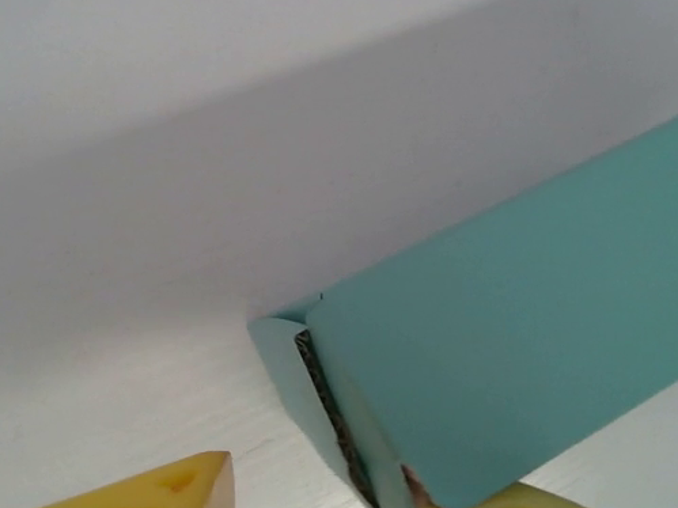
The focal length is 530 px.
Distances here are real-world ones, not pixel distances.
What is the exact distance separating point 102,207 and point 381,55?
11.7 centimetres

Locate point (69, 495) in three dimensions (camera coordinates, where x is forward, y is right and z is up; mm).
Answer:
(165, -88, -79)

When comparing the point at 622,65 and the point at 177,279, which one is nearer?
the point at 177,279

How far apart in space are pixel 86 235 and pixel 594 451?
20.9cm

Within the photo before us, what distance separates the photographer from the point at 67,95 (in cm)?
17.7

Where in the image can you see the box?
(527, 347)

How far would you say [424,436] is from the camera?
0.238 feet

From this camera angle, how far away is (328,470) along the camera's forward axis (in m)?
0.187

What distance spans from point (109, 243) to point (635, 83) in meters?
0.221

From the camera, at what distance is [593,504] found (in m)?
0.211

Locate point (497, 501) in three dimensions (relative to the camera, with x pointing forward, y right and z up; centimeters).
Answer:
(7.2, 2.2, -3.4)

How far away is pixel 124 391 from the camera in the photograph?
0.567 feet

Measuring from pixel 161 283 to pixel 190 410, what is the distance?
45 millimetres

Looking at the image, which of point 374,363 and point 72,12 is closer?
point 374,363

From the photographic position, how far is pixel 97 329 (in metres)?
0.173

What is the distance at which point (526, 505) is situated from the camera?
0.232 feet

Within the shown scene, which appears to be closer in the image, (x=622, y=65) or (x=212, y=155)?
(x=212, y=155)

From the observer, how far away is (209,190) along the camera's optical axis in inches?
7.33
